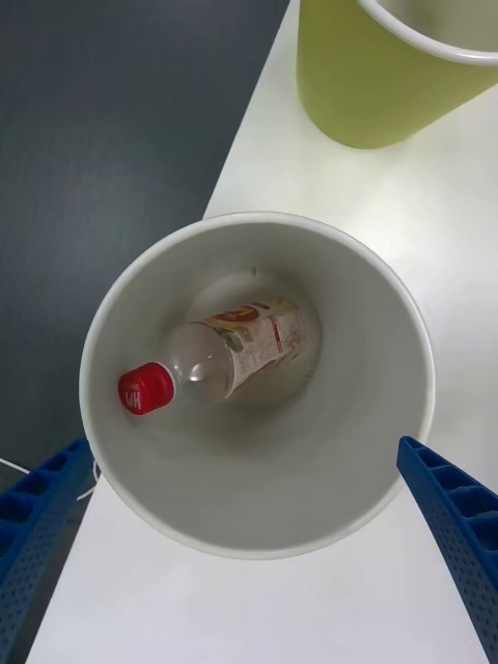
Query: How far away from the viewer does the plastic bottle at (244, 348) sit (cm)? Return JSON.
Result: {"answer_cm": 32.7}
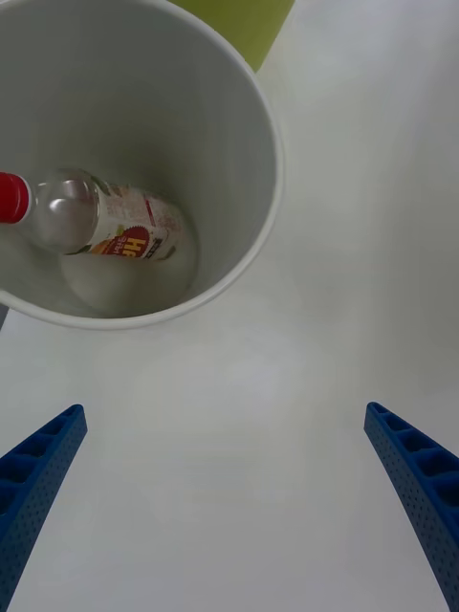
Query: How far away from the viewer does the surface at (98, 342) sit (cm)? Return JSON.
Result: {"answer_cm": 41.5}
